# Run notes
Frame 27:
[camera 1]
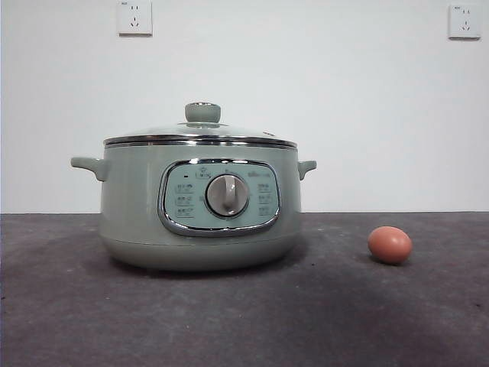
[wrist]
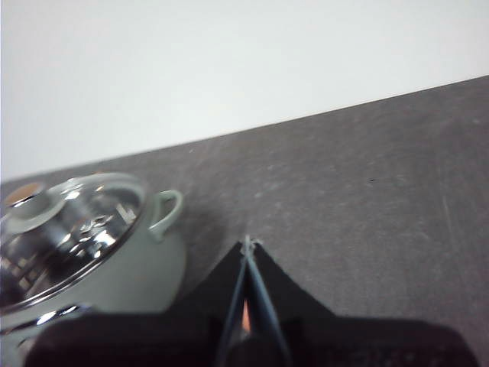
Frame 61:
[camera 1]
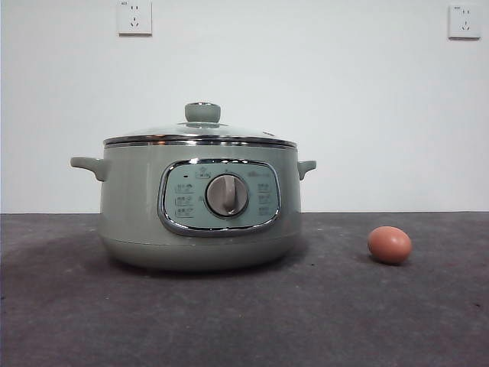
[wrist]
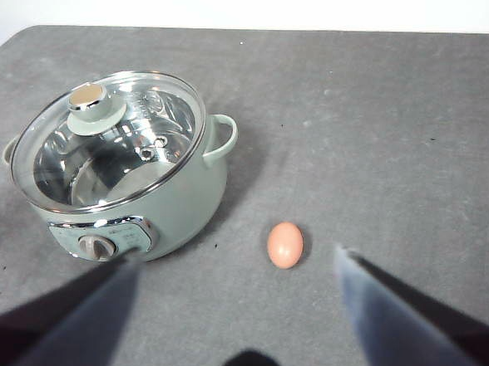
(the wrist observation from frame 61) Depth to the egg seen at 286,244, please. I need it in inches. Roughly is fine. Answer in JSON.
{"estimate_in": 17}
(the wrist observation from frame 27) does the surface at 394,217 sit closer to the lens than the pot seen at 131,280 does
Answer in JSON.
{"estimate": false}
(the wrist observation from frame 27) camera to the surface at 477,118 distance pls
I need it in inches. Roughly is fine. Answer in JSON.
{"estimate_in": 23}
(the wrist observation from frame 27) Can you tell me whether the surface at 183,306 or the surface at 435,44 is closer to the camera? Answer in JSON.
{"estimate": "surface at 183,306"}
